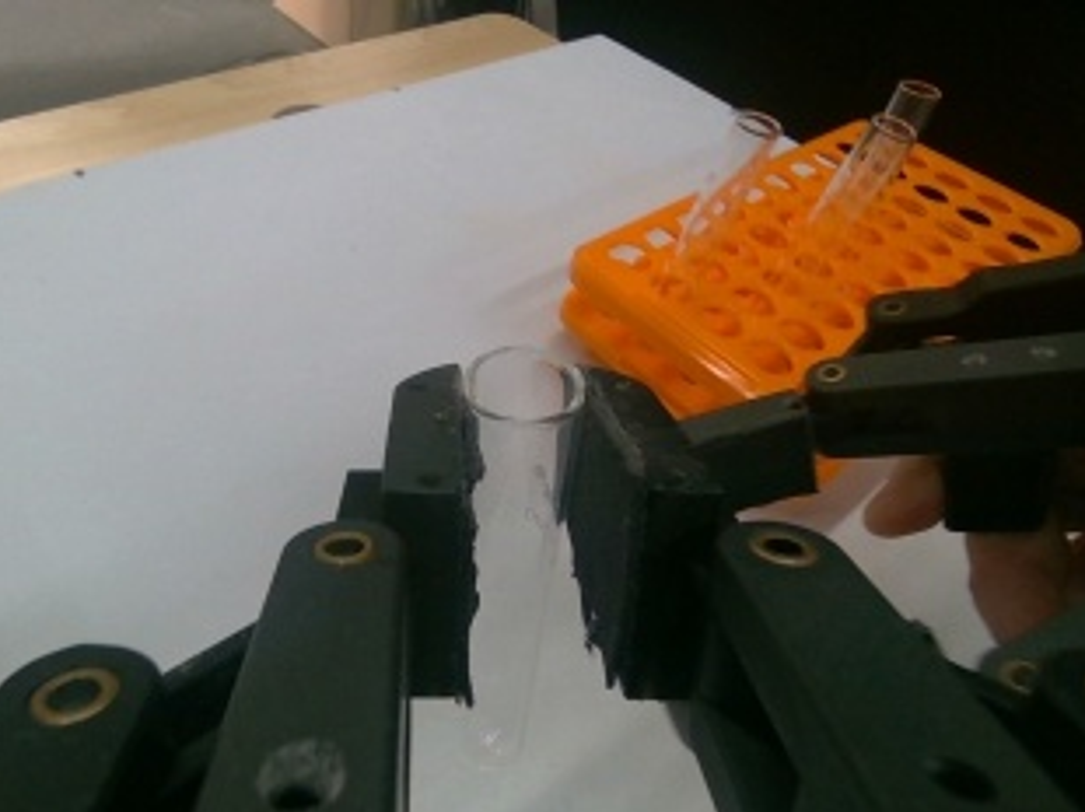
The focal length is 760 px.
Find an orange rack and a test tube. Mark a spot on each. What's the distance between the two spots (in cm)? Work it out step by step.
Orange rack: at (722, 337), depth: about 27.6 cm
Test tube: at (743, 152), depth: about 24.9 cm
Offset in the image plane: about 5.8 cm
Depth offset = 27.6 - 24.9 = 2.7 cm
Straight-line distance = sqrt(offset in the image plane^2 + depth offset^2) = sqrt(5.8^2 + 2.7^2) = 6.4 cm
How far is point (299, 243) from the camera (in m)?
0.36
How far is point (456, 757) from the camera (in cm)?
21.5
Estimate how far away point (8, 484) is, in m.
0.25
